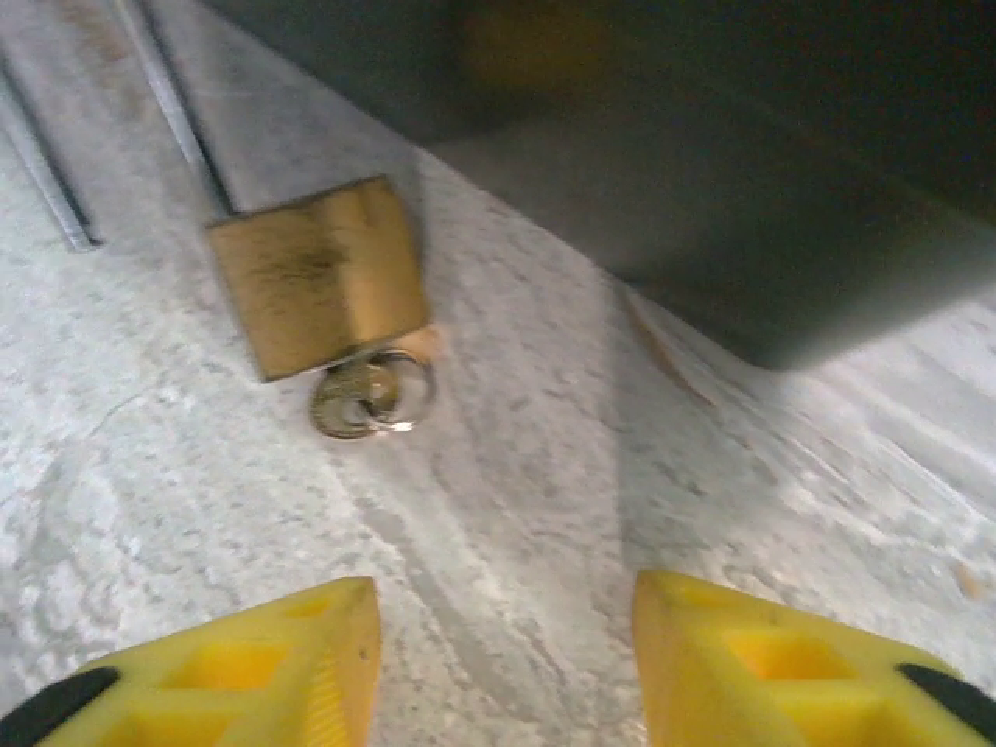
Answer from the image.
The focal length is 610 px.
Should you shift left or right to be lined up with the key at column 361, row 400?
Hmm, left.
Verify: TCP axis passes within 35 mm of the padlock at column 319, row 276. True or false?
false
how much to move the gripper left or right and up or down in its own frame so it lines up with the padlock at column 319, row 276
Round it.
Shift 3 cm to the left and 5 cm up.
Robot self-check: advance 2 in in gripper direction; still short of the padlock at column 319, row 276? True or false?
false
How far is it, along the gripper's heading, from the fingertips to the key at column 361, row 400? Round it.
About 3 cm along the axis.
